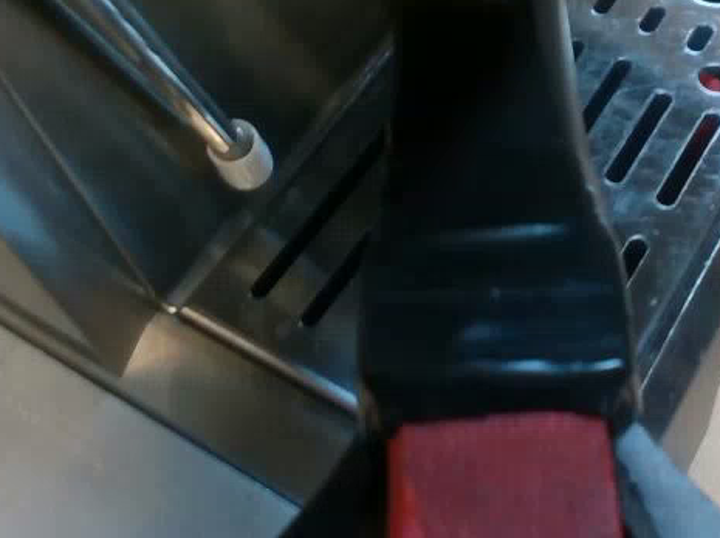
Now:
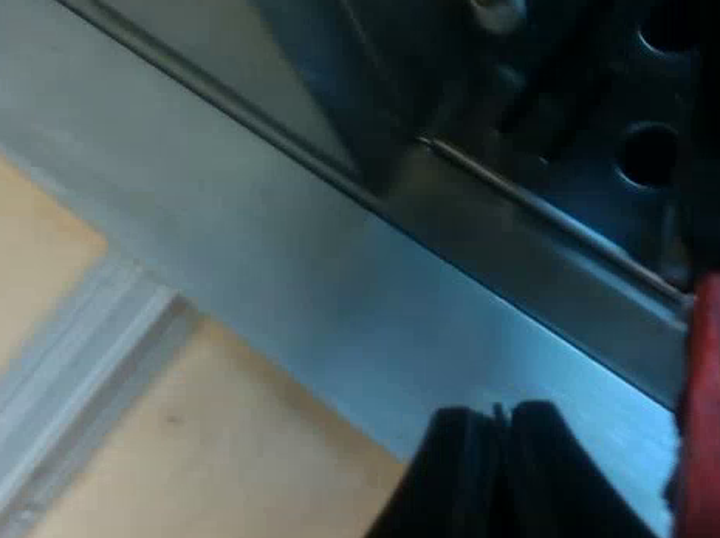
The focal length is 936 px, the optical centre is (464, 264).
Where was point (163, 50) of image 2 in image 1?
out of view
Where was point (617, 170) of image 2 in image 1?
hidden
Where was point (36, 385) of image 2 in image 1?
out of view
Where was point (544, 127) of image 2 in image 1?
[304, 289]
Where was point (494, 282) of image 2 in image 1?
[249, 461]
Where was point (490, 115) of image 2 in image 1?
[246, 279]
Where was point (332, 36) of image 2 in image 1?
[37, 185]
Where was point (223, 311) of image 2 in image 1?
out of view
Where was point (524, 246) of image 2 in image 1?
[282, 418]
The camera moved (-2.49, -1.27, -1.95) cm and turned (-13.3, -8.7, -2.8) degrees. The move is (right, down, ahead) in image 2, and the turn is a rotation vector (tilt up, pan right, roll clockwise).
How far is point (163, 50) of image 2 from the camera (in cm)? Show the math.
Same point in image 1: out of view, so can't triangulate
Depth by eye ≈ 29.1 cm
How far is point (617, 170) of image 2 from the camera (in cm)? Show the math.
Same point in image 1: hidden, so can't triangulate
Depth by eye ≈ 25.0 cm
